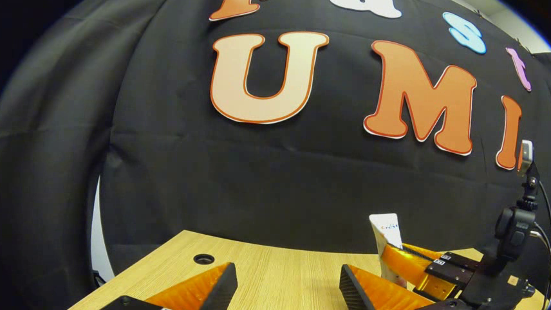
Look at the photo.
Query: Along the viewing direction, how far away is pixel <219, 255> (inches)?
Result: Looks like 18.9 inches.
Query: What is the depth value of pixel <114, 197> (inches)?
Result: Somewhere near 22.3 inches.
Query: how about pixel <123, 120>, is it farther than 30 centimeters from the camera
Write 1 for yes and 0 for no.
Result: 1
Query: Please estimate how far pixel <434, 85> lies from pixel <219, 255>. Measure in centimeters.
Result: Approximately 83.3 centimeters.
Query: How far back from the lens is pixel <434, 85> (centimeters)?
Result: Looks like 45.0 centimeters.
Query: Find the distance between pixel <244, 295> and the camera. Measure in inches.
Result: 12.4 inches.
